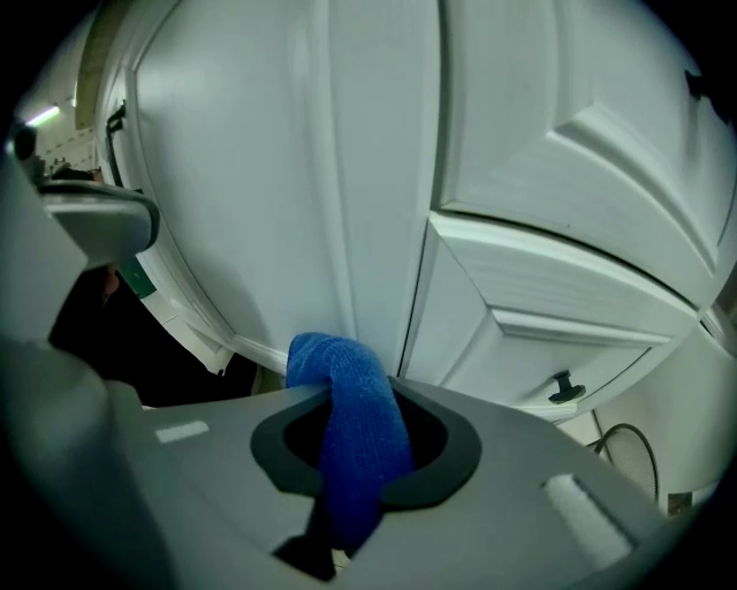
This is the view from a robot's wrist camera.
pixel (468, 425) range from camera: 0.05 metres
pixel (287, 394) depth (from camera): 0.07 metres
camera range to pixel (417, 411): 0.07 metres
